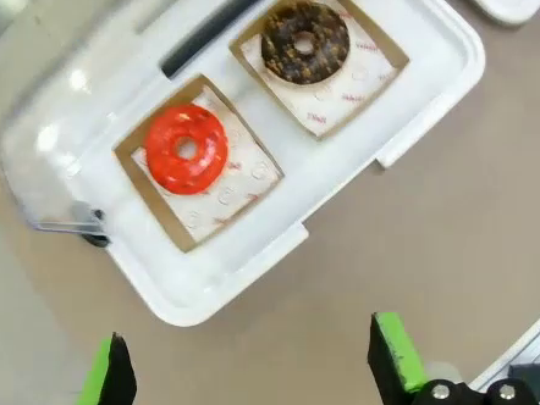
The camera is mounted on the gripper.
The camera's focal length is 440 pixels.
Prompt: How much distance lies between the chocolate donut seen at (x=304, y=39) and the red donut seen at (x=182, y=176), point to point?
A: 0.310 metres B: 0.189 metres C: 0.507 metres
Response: B

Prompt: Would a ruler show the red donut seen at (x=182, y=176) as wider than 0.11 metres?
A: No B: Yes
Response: A

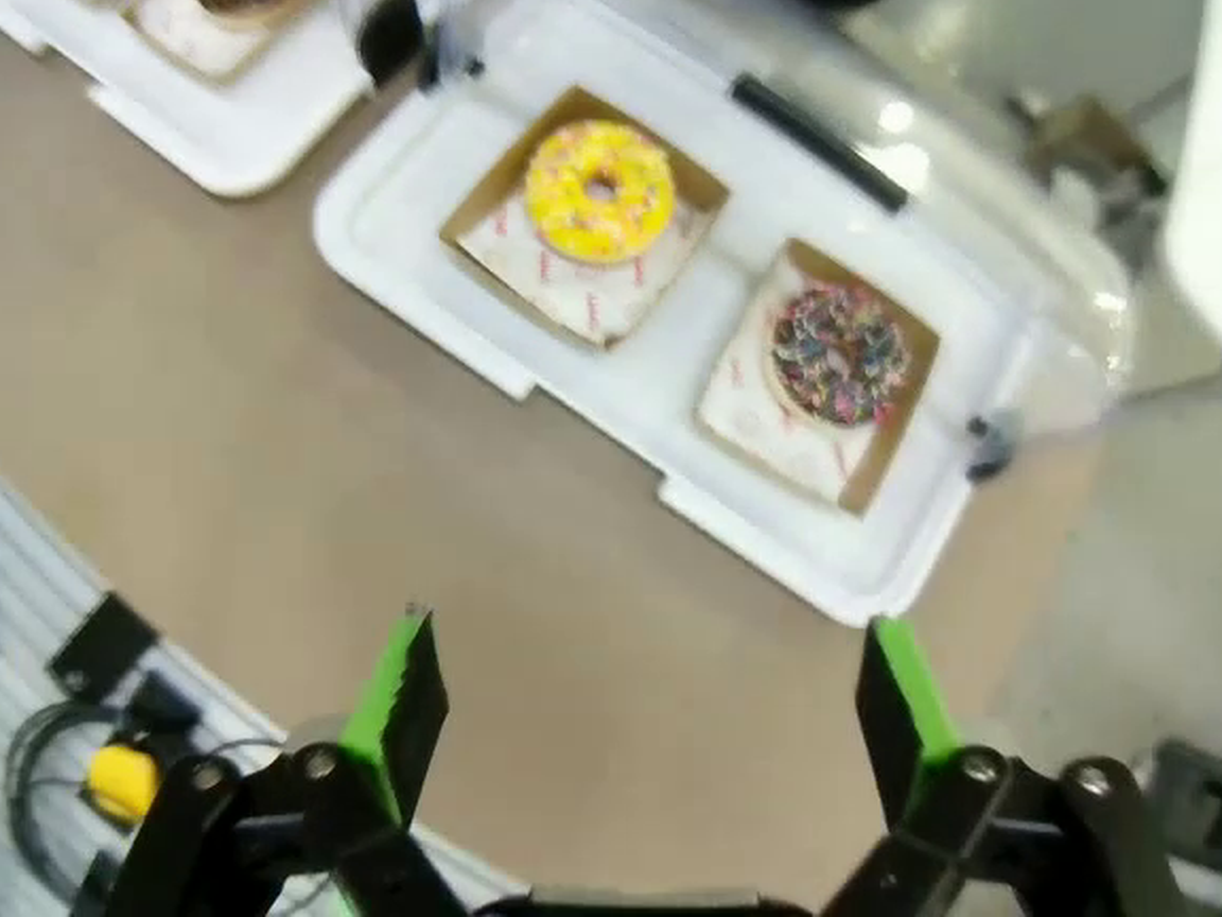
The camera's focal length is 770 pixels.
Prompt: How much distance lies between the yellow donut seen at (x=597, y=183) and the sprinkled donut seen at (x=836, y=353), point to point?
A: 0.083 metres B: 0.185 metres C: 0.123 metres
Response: B

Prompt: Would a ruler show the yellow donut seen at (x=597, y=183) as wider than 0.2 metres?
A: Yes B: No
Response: B

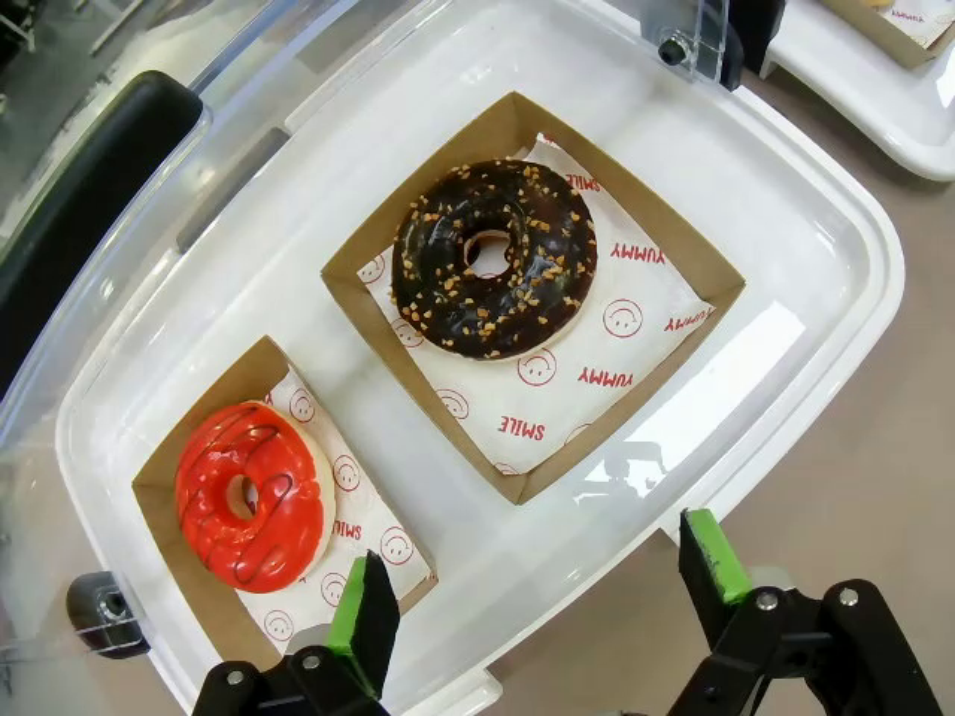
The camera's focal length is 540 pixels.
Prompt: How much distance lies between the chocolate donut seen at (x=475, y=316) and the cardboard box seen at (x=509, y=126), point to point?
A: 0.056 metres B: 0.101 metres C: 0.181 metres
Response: B

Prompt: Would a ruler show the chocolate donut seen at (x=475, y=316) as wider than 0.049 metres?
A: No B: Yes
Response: B

